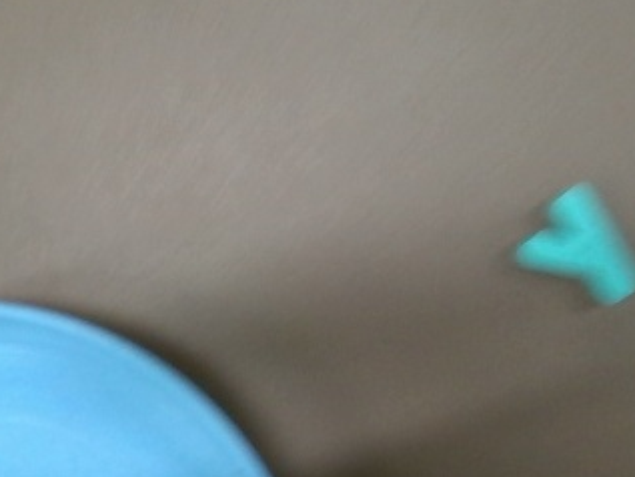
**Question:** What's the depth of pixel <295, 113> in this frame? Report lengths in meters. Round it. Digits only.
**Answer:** 0.24

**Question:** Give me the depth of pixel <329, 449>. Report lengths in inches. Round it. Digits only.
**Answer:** 9

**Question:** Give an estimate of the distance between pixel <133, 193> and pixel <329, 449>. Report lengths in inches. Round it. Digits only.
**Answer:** 4

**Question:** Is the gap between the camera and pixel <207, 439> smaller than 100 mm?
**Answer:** No

